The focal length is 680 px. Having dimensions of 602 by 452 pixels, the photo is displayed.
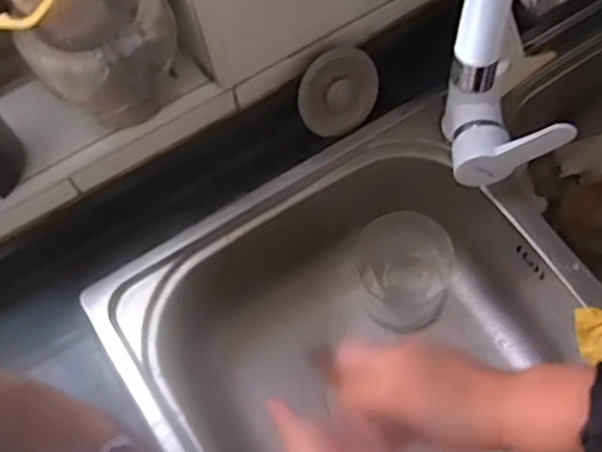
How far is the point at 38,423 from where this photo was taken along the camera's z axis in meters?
0.538

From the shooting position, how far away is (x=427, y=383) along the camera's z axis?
1.387 ft

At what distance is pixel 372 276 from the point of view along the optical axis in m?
0.777

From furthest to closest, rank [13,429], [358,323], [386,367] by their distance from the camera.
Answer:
[358,323]
[13,429]
[386,367]

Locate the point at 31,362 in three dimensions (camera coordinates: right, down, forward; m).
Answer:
(-0.304, 0.157, 0.779)

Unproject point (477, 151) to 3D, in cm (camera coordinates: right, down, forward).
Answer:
(15.8, -6.4, 60.1)

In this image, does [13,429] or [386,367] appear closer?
[386,367]

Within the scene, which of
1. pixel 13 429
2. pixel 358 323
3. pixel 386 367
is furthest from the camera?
pixel 358 323

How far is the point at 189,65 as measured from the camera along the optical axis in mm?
641

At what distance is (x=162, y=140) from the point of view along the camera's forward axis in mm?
652

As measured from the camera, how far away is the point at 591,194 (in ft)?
2.593

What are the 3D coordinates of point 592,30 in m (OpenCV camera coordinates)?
(0.325, -0.214, 0.756)

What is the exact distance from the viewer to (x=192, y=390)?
63.5 cm

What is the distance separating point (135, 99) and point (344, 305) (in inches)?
13.18

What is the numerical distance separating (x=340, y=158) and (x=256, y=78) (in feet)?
0.379

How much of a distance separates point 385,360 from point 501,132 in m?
0.285

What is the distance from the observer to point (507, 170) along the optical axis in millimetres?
610

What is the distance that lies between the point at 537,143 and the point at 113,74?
0.348 m

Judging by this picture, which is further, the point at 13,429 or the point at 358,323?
the point at 358,323

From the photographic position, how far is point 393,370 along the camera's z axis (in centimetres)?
42.8

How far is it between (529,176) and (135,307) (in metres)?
0.482

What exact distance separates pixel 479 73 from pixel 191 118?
0.342 m
